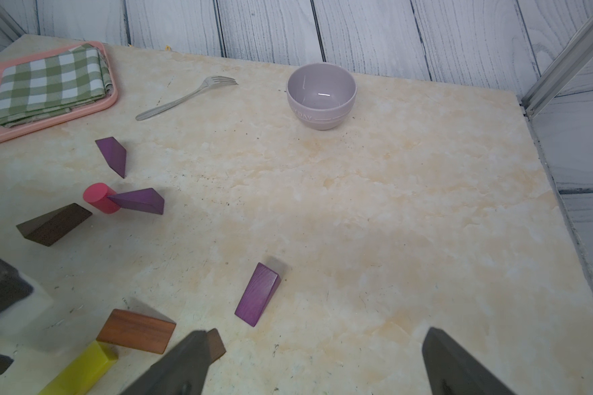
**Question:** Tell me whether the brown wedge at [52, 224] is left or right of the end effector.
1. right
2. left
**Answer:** 2

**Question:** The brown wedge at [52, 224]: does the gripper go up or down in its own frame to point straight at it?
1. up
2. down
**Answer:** 2

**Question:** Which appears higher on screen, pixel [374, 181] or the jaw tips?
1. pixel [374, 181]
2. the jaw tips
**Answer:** 1

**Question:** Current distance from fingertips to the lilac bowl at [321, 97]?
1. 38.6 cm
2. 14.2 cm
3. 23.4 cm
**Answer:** 1

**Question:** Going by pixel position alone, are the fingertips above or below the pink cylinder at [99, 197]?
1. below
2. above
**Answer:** 1

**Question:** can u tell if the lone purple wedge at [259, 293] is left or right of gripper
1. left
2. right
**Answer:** 1

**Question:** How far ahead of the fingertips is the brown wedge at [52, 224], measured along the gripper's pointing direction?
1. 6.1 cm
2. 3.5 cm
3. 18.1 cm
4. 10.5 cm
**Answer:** 3

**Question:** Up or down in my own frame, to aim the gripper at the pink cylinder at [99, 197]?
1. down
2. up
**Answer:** 1

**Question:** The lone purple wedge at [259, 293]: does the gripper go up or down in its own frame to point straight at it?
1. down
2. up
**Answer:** 1

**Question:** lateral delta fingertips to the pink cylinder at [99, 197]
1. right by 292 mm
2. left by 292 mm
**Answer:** 2

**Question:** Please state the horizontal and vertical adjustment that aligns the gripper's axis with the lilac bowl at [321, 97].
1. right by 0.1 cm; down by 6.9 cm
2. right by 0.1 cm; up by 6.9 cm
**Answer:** 2

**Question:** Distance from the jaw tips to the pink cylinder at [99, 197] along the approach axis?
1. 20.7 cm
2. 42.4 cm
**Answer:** 1

